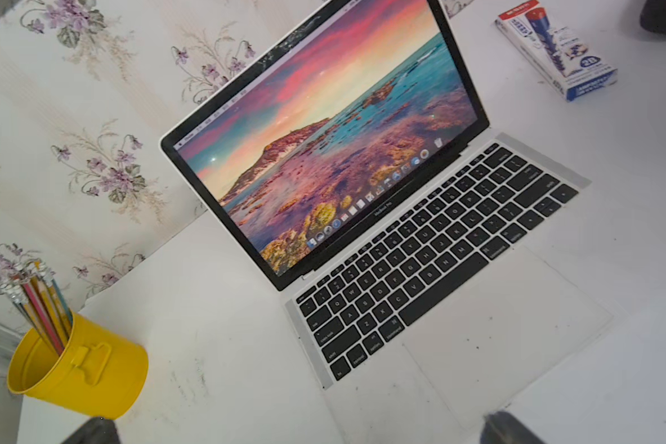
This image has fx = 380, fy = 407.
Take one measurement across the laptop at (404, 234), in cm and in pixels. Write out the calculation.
Real span: about 33.8 cm
Edges: (269, 49), (518, 390)
Span in the image = sqrt((518 - 269)^2 + (390 - 49)^2) = 422 px
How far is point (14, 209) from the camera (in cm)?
54.7
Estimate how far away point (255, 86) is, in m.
0.361
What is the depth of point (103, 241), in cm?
61.9
